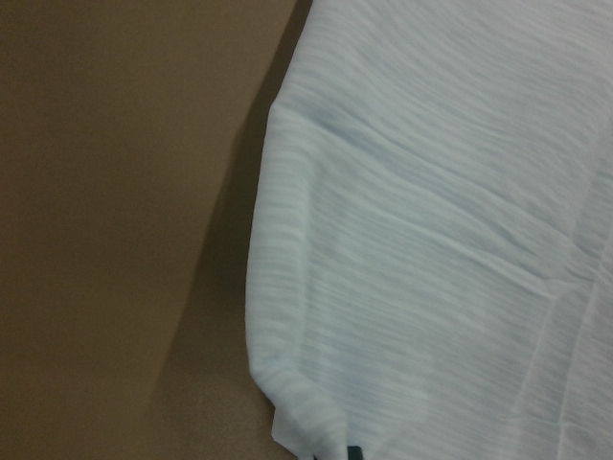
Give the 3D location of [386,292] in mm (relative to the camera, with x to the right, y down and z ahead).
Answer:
(36, 27, 200)

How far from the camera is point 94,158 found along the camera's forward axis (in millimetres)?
169

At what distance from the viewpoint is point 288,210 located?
0.181m

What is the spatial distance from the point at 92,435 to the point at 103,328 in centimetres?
4.1

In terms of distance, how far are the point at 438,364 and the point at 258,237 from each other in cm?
10.5

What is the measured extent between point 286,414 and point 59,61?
15.8cm

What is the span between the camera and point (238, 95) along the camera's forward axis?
184 millimetres

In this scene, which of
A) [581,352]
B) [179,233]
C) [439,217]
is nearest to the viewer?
[179,233]

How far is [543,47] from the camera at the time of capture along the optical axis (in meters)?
0.224

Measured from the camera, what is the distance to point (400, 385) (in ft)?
0.664

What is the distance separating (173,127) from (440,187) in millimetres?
121

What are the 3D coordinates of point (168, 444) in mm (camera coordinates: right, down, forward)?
(-55, 84, 177)

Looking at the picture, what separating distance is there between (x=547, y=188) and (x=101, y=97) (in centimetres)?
20.9

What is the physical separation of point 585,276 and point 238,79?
19.8 cm

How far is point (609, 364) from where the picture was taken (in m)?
0.234

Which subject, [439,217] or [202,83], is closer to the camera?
[202,83]

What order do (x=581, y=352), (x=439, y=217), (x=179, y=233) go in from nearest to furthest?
(x=179, y=233), (x=439, y=217), (x=581, y=352)

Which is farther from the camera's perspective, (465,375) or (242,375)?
(465,375)

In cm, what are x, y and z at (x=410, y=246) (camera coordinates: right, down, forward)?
(4.7, 0.6, 20.3)

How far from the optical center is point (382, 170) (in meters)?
0.199

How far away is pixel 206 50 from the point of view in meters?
0.181

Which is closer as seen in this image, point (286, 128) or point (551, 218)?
point (286, 128)

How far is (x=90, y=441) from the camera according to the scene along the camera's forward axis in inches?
6.67
